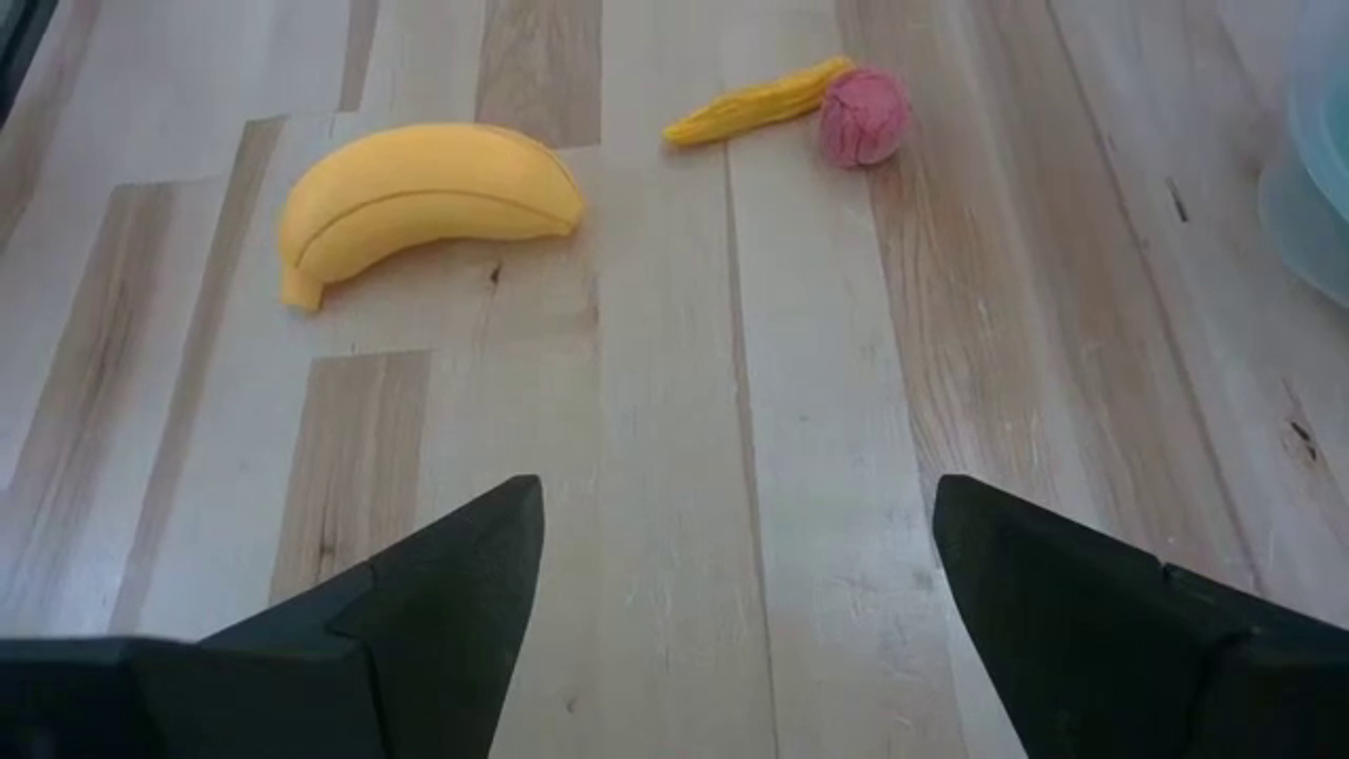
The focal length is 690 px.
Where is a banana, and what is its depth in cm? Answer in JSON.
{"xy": [424, 182], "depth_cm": 19.8}
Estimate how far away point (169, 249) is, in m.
0.232
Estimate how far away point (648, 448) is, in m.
0.193
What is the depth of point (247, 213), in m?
0.235
